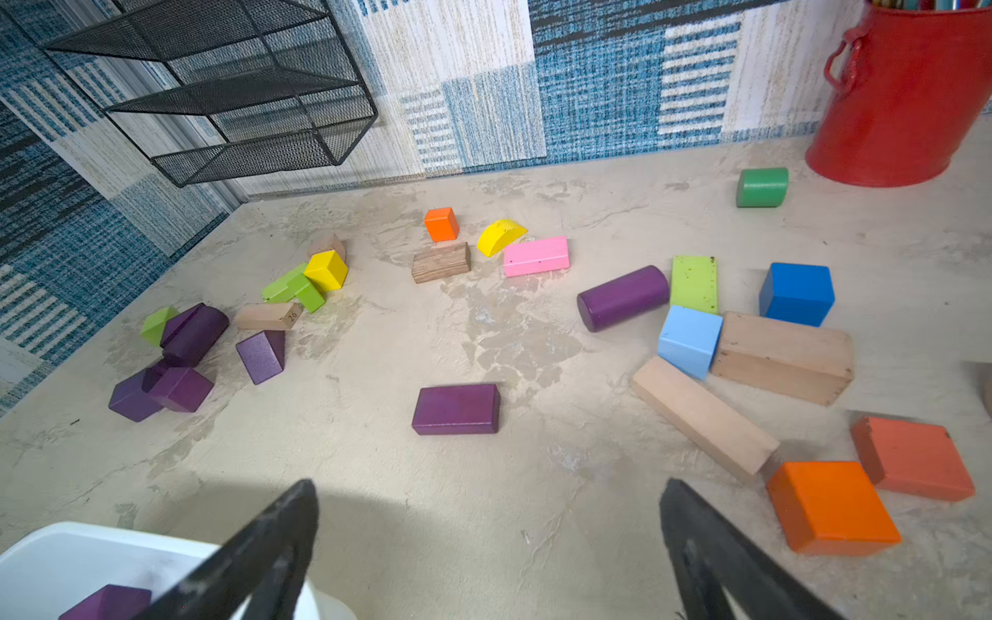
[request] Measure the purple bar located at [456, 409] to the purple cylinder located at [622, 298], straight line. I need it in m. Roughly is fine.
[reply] around 0.14 metres
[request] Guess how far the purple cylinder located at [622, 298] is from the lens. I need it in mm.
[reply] around 254 millimetres
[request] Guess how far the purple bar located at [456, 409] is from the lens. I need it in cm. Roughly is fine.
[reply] around 24 centimetres
